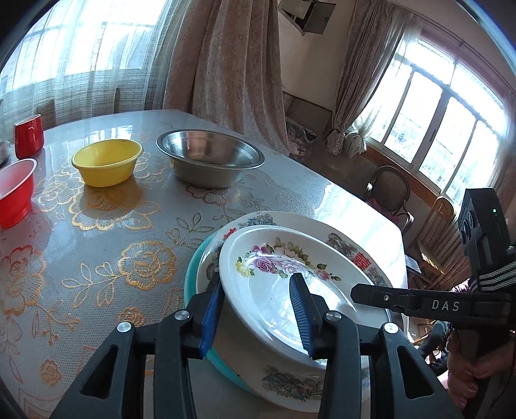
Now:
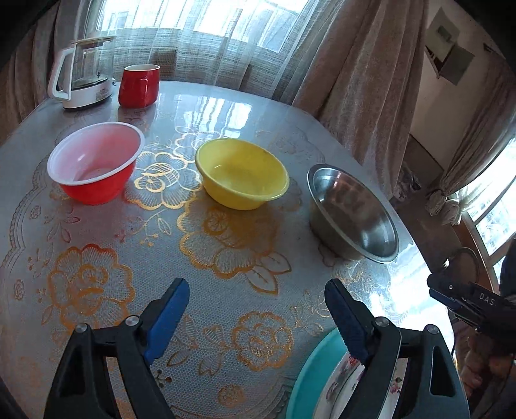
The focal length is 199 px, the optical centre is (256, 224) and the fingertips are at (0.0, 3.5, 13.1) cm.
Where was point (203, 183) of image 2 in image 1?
[83, 179]
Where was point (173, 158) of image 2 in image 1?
[62, 175]
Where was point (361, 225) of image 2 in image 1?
[225, 161]
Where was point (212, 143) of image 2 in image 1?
[84, 149]
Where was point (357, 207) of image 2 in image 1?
[215, 149]
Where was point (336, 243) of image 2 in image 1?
[199, 177]
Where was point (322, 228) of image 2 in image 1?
[185, 172]
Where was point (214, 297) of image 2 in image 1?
[100, 244]
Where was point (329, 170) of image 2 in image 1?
[178, 133]
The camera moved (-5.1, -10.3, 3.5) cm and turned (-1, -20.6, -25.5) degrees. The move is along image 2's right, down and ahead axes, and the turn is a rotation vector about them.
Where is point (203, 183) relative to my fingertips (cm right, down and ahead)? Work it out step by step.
Match in image 1: (83, 179)
Lens distortion: too large to triangulate
Estimated depth: about 21.8 cm
Right of the camera: about -6.0 cm
Down from the camera: about -4.7 cm
From the fingertips = (right, down, depth) - fingertips = (-6.0, -4.7, 21.8) - (0.0, 3.5, 13.1) = (-6.0, -8.2, 8.7) cm
Between the fingers? no
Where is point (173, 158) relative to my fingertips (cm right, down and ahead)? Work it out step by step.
Match in image 1: (62, 175)
Lens distortion: too large to triangulate
Estimated depth: about 25.1 cm
Right of the camera: about -11.6 cm
Down from the camera: about -9.4 cm
From the fingertips = (right, down, depth) - fingertips = (-11.6, -9.4, 25.1) - (0.0, 3.5, 13.1) = (-11.6, -12.9, 12.0) cm
Between the fingers? no
